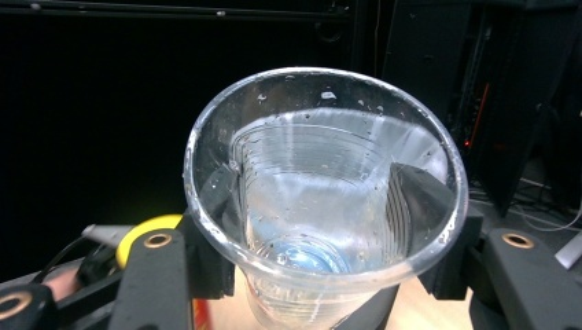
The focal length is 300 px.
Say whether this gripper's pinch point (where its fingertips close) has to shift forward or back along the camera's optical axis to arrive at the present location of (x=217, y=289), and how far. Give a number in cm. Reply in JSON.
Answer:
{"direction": "back", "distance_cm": 3.4}

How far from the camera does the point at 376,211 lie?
12.5 cm

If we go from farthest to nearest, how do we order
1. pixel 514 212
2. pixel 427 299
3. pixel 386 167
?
pixel 514 212, pixel 427 299, pixel 386 167

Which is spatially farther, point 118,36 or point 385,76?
point 385,76

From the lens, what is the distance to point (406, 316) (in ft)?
1.444

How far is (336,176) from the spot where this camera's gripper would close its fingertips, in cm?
3.4

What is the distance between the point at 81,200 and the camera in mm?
1135

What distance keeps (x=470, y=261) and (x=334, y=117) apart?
70mm

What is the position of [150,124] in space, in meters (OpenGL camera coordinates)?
(-0.549, 0.157, -1.166)

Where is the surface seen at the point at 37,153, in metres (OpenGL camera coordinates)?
(-0.856, 0.038, -1.003)

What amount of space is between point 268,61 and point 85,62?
2.259 ft

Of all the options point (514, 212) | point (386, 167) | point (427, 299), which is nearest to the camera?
point (386, 167)

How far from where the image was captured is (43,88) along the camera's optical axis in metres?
0.947

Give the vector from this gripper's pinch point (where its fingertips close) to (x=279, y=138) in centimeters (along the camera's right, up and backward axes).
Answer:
(-1.3, 1.8, -1.3)

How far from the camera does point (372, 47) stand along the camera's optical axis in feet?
5.101

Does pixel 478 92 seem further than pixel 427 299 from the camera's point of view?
Yes

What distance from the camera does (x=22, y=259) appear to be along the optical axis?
3.595ft

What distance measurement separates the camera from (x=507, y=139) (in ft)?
5.298

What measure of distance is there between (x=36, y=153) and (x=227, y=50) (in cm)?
77.0

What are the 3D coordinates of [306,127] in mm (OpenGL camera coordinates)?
(7, 16, -126)

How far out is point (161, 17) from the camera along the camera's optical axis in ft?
3.423

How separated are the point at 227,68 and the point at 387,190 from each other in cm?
124.1

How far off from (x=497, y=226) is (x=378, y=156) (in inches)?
76.18

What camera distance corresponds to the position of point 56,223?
3.661 ft

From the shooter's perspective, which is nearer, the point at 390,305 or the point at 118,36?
the point at 390,305

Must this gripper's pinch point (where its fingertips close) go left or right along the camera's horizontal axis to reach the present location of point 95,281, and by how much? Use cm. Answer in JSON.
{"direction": "left", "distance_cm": 25.8}
